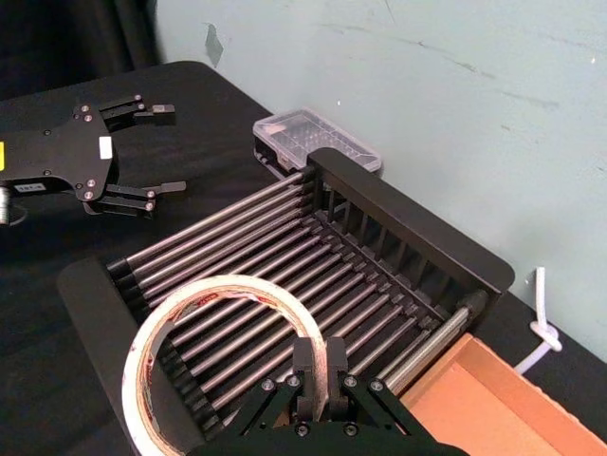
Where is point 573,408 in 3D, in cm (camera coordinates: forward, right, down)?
(29.3, 21.1, 13.9)

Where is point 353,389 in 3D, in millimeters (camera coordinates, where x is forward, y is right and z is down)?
(149, 19, 62)

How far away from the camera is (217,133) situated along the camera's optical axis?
0.561 m

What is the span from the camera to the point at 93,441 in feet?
0.882

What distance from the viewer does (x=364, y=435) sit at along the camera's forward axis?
117mm

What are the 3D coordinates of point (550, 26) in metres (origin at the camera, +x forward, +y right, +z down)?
(0.259, 0.171, -0.145)

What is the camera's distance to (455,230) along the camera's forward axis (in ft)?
0.998

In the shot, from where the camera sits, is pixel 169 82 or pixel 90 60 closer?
pixel 169 82

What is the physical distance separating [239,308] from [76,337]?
0.144 m

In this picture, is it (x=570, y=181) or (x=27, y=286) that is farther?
(x=27, y=286)

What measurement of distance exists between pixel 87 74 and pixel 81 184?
0.834 meters

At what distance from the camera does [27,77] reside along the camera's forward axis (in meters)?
0.830

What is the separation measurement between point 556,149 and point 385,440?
0.909 ft

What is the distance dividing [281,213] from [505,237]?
22.2 centimetres

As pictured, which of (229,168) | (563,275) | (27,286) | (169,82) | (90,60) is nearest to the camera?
(563,275)

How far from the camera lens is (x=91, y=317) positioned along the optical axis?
24.1 centimetres

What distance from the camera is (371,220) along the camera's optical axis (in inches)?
14.45

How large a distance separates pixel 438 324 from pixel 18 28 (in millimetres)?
986

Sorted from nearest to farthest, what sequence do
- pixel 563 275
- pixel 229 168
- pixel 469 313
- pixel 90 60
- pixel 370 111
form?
pixel 469 313 < pixel 563 275 < pixel 370 111 < pixel 229 168 < pixel 90 60

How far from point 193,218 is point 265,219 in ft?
0.352

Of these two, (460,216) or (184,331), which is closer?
(184,331)

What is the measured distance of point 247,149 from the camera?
1.746ft

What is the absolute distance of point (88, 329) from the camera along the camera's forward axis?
0.770ft
